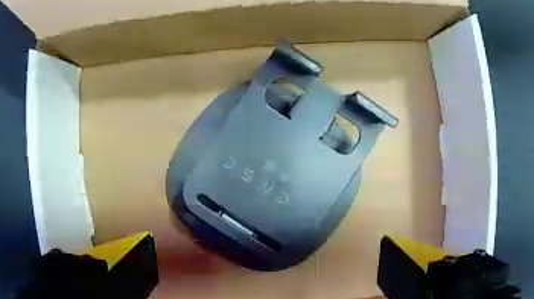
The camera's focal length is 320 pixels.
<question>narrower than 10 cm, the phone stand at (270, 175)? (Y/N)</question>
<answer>Y</answer>
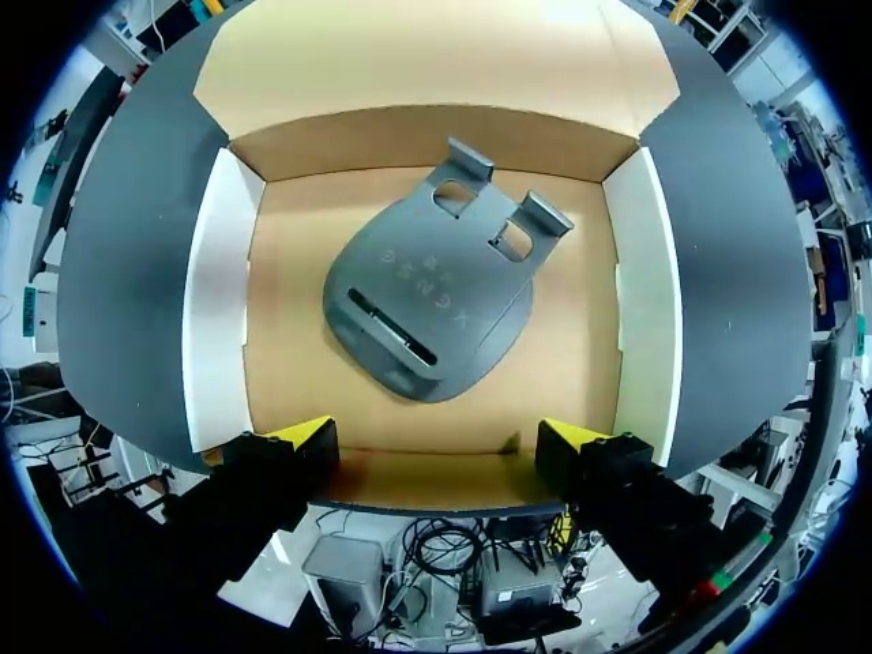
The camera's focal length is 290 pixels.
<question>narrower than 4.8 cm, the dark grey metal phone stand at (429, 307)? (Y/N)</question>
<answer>N</answer>
